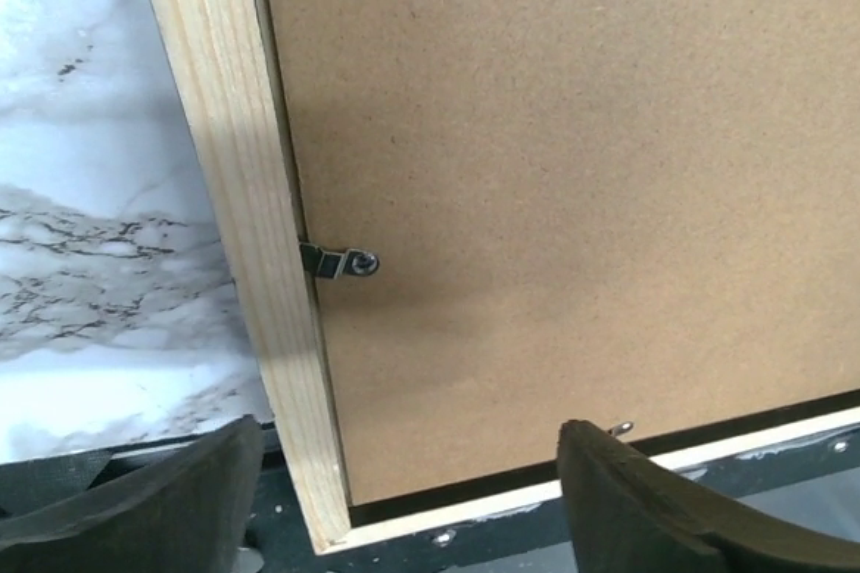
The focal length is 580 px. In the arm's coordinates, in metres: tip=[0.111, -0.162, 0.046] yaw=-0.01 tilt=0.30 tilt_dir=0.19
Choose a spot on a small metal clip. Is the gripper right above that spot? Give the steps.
Small metal clip: at (323, 264)
Where the gripper would land: (385, 354)
Error right in the picture ≈ -0.013 m
Error up in the picture ≈ 0.036 m
Picture right, in the arm's axes = (cos(yaw), sin(yaw)) = (cos(-0.01), sin(-0.01)) = (1.000, -0.010)
Picture up, in the arm's axes = (-sin(yaw), cos(yaw)) = (0.010, 1.000)
Move = error right × picture right + error up × picture up = -0.013 × (1.000, -0.010) + 0.036 × (0.010, 1.000) = (-0.013, 0.036) m
New position = tip + move = (0.111, -0.162) + (-0.013, 0.036) = (0.098, -0.126) m
Length of the move = √((-0.013)² + 0.036²) = 0.038 m
Lined up (within 0.02 m)? 0.038 ≥ 0.02, so no
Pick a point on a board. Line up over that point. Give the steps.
Board: at (628, 209)
Where the gripper would land: (385, 354)
Error right in the picture ≈ 0.071 m
Error up in the picture ≈ 0.035 m
Picture right, in the arm's axes = (cos(yaw), sin(yaw)) = (cos(-0.01), sin(-0.01)) = (1.000, -0.010)
Picture up, in the arm's axes = (-sin(yaw), cos(yaw)) = (0.010, 1.000)
Move = error right × picture right + error up × picture up = 0.071 × (1.000, -0.010) + 0.035 × (0.010, 1.000) = (0.071, 0.034) m
New position = tip + move = (0.111, -0.162) + (0.071, 0.034) = (0.182, -0.128) m
Length of the move = √(0.071² + 0.034²) = 0.079 m
Lined up before the move (within 0.02 m)? 0.079 ≥ 0.02, so no
